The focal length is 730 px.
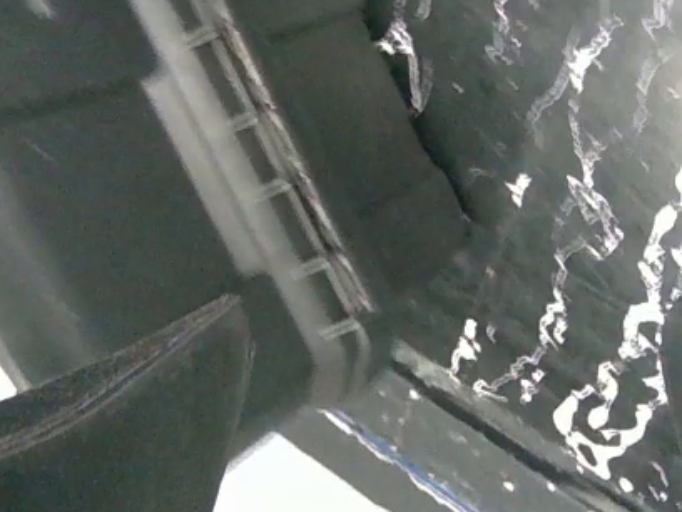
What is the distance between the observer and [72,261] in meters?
0.24

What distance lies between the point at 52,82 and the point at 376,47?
14.7cm

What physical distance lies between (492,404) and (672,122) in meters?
0.20

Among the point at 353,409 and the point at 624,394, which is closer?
the point at 624,394

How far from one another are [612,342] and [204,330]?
25.7cm

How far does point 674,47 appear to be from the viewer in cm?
25.4

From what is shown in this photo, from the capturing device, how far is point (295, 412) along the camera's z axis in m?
0.28

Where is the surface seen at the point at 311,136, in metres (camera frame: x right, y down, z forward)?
(-0.010, -0.047, 0.286)

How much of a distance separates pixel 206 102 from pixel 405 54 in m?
0.11

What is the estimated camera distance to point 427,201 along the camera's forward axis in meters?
0.33

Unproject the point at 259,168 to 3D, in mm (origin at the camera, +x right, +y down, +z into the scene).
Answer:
(-28, -33, 274)

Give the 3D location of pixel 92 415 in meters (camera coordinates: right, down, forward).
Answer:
(-0.029, 0.019, 0.092)

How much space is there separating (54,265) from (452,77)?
0.596 feet

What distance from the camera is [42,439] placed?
84 mm

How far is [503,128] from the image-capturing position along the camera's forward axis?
31.7cm

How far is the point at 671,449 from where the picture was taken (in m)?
0.34

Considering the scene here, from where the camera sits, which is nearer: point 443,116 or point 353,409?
point 443,116

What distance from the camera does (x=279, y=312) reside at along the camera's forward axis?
0.899 feet

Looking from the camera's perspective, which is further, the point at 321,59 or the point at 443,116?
the point at 443,116

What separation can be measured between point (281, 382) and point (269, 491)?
0.37 m

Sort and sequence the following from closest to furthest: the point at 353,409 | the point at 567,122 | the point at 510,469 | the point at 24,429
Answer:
the point at 24,429, the point at 567,122, the point at 510,469, the point at 353,409

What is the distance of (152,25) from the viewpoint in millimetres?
266

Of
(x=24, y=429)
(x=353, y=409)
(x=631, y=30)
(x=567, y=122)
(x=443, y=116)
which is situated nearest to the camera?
(x=24, y=429)
